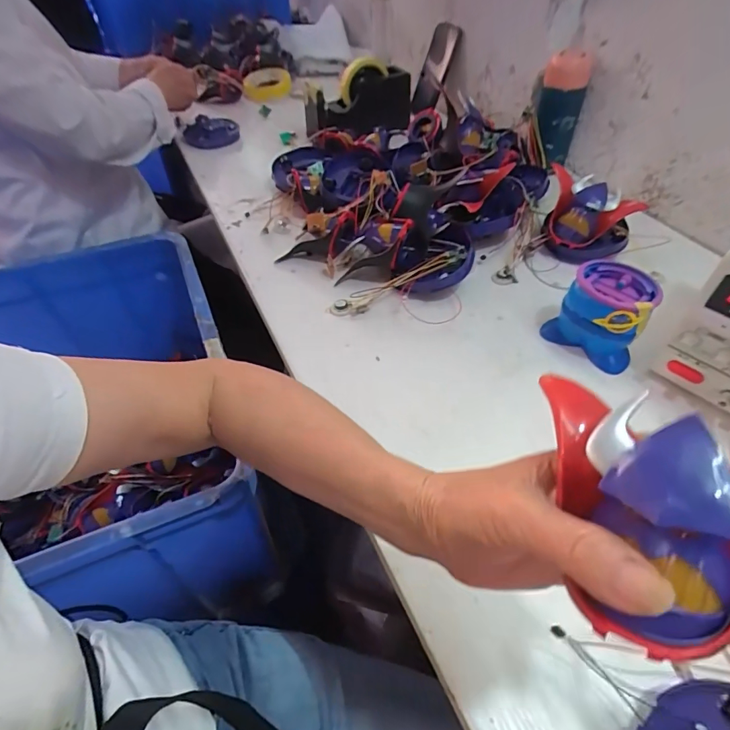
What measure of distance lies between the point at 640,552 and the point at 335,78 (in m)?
1.200

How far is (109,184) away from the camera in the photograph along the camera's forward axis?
778 millimetres

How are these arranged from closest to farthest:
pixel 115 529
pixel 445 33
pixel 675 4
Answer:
1. pixel 115 529
2. pixel 675 4
3. pixel 445 33

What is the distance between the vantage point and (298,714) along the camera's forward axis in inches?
15.42

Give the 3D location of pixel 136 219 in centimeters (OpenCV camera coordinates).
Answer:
(-44.0, -28.1, 85.1)

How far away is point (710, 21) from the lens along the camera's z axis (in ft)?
1.789

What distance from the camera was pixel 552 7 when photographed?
2.140ft

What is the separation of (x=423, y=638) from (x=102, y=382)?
28.1 cm

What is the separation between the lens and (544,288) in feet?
1.847

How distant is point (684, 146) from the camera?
1.986 feet

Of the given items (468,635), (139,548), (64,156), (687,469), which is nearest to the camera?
(687,469)

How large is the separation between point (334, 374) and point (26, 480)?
293mm

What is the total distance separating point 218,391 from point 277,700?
0.289 metres

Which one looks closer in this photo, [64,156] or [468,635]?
[468,635]

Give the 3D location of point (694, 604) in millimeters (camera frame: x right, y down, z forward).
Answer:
(118, 86, 159)

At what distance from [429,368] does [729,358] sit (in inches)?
10.66

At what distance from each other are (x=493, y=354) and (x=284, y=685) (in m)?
0.380

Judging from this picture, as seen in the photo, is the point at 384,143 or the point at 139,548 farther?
the point at 384,143

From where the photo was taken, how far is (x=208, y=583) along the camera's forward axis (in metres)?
0.541

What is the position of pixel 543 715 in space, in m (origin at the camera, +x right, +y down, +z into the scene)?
(0.115, 0.226, 0.284)

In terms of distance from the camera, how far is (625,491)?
168mm

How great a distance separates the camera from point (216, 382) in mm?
322

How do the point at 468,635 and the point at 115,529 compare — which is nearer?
the point at 468,635
